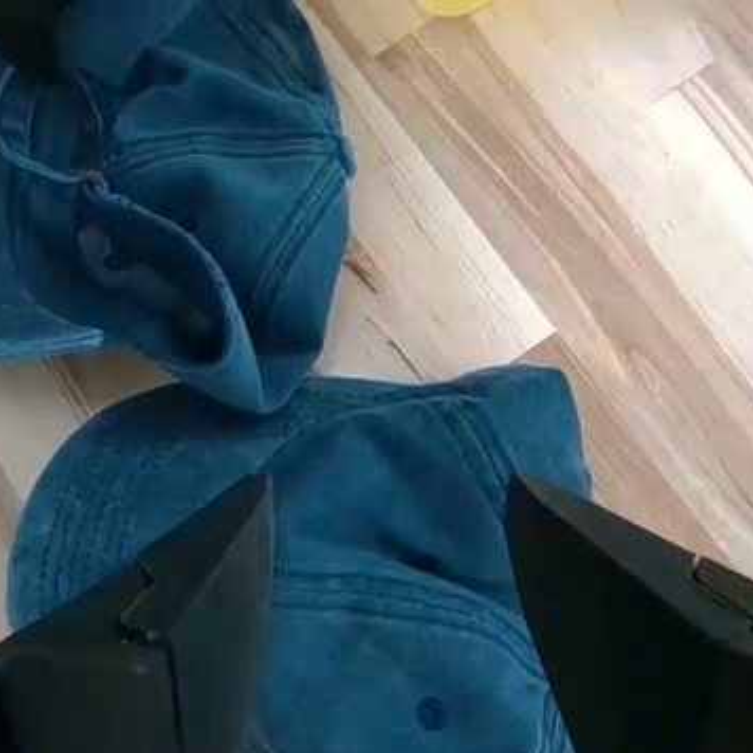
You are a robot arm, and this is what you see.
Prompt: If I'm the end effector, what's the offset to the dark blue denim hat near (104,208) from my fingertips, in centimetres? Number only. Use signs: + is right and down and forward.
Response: (-10.0, -2.5, 17.6)

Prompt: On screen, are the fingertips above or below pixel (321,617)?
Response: above

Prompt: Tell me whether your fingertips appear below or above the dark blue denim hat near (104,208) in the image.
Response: below

